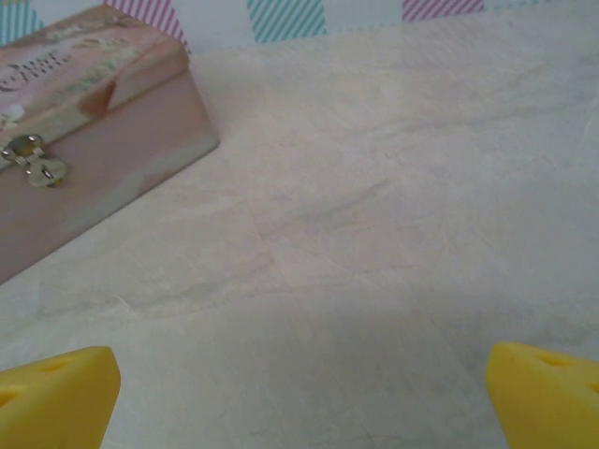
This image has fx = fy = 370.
How much distance lies between the pink tin at pixel column 84, row 140 and pixel column 108, row 403, point to point?
around 20 cm
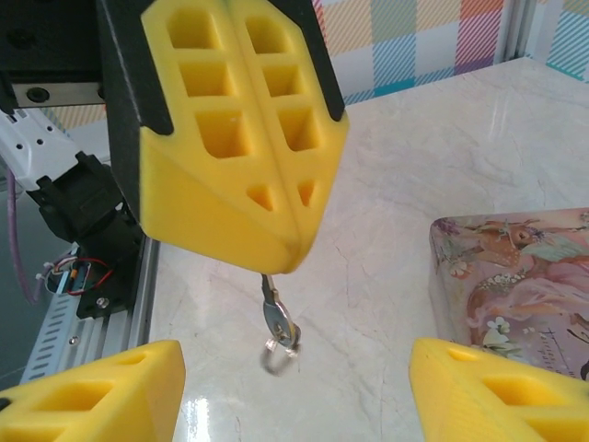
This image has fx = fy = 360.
How much distance lies between pixel column 243, row 353 and pixel column 405, row 29, point to point?
around 65 cm
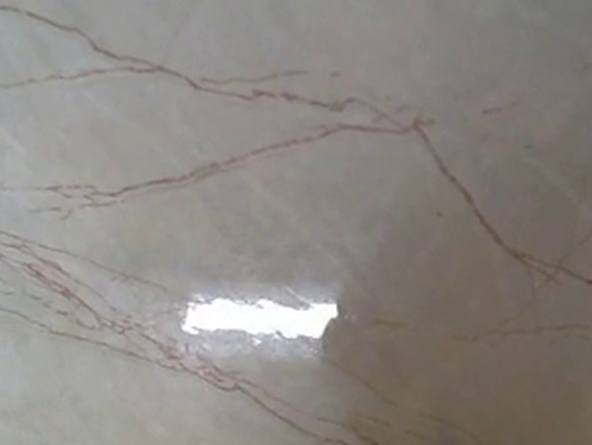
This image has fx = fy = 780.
How much distance lies between pixel column 486, row 345 and pixel column 569, row 177, point to point?
around 2 cm
